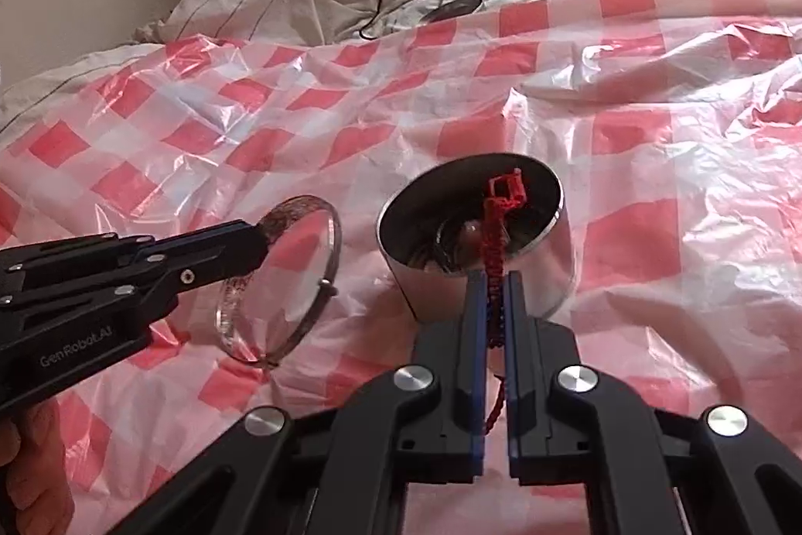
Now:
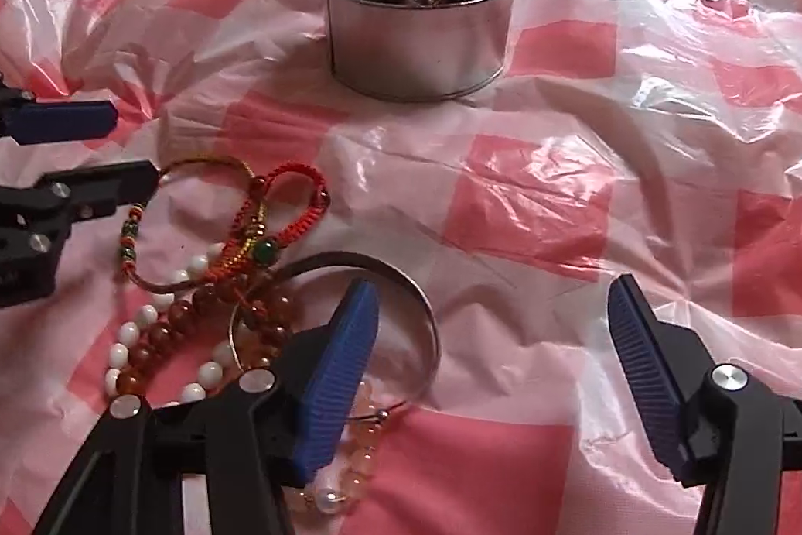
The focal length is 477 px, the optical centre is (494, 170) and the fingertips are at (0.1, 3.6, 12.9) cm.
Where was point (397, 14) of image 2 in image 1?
[459, 282]
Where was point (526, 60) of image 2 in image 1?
[595, 266]
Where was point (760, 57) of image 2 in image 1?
out of view
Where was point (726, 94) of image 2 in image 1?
[797, 247]
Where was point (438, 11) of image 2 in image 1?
[496, 272]
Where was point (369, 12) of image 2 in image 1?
[432, 278]
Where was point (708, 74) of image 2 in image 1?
[775, 225]
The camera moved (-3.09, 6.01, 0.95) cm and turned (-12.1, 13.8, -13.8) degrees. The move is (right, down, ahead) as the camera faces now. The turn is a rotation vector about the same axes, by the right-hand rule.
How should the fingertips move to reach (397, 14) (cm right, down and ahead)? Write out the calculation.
Same point in image 1: (459, 282)
Lens distortion: small
Corrected for the turn = (459, 282) rotated by (12.1, -13.8, 13.8) degrees = (327, 157)
Parallax in y = 157 - 14 = 143 px
Pixels from centre = 157 - 170 = -13 px
Depth = (focal length * move down - pixels from centre * move ahead) / parallax = (477 * 6.01 - (-13) * 0.95) / 143 = (2866.77 - (-12.35)) / 143 = 2879.12 / 143 = 20.1 cm
Right of the camera: about -4.3 cm
Down from the camera: about -7.0 cm
Offset = (right, down, depth) - fingertips = (-4.3, -7.0, 20.1) - (0.1, 3.6, 12.9) = (-4.4, -10.6, 7.2) cm
Between the fingers? no
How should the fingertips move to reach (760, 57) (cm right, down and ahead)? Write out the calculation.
Same point in image 1: out of view, so can't triangulate
Estimated depth: about 25.8 cm
Right of the camera: about 16.6 cm
Down from the camera: about -7.1 cm
Offset = (right, down, depth) - fingertips = (16.6, -7.1, 25.8) - (0.1, 3.6, 12.9) = (16.5, -10.7, 12.9) cm
Between the fingers? no
